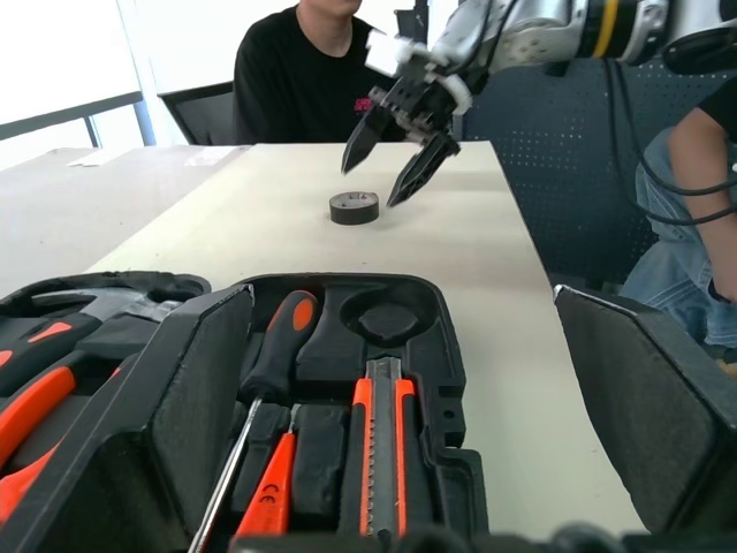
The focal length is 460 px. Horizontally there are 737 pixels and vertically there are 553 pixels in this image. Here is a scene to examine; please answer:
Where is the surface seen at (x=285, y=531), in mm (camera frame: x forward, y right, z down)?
(165, -31, 92)

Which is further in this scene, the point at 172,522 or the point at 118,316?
the point at 118,316

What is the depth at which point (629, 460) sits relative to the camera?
75 mm

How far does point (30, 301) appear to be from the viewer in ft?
1.001

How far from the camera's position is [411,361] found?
9.27 inches

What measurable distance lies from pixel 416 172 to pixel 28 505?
1.300 ft

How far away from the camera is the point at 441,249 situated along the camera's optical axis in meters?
0.397

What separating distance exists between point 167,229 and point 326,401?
0.330 m

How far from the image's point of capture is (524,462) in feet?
0.672

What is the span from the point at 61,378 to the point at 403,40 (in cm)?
34.5

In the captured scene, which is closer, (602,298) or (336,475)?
(602,298)

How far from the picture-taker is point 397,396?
216 mm

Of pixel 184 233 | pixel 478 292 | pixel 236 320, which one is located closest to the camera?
pixel 236 320

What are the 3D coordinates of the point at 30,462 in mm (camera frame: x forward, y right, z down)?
(195, -146, 79)

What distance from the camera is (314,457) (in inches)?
7.32

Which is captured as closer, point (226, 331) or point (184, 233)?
point (226, 331)

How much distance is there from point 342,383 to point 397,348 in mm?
39

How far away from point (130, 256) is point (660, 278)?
3.580 ft

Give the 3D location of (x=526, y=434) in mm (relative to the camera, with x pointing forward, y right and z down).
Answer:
(218, 75, 75)

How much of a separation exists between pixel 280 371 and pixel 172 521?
0.168m

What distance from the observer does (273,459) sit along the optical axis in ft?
0.618

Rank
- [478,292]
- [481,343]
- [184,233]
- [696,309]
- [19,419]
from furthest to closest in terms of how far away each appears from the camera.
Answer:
[696,309]
[184,233]
[478,292]
[481,343]
[19,419]

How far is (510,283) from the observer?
34.1cm
